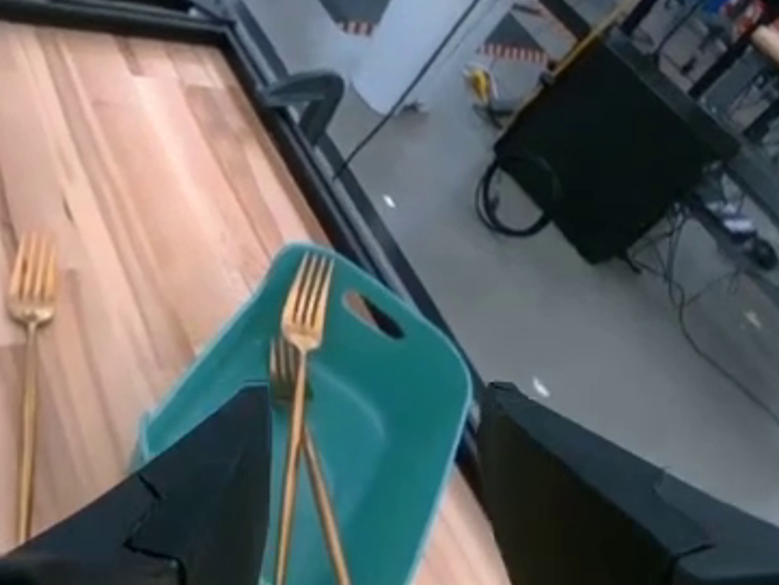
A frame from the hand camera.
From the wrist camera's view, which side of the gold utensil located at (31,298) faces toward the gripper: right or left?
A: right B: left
A
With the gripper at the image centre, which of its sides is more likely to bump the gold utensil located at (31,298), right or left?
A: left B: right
A
